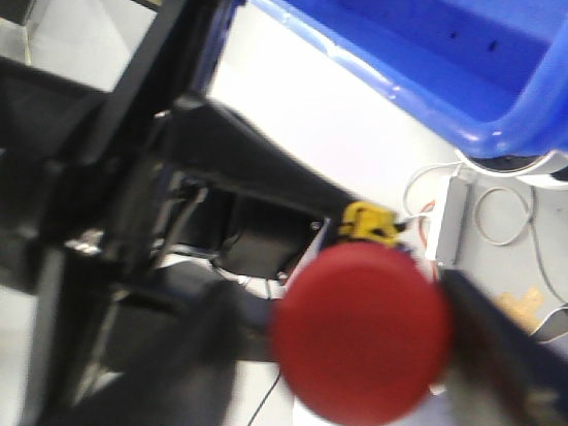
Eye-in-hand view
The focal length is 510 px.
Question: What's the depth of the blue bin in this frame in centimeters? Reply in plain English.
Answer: The estimated depth of the blue bin from the camera is 38.4 cm.

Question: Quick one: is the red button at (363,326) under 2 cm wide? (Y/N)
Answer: N

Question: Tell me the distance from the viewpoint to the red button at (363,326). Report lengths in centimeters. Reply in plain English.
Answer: The range from the camera to the red button at (363,326) is 10.1 cm.

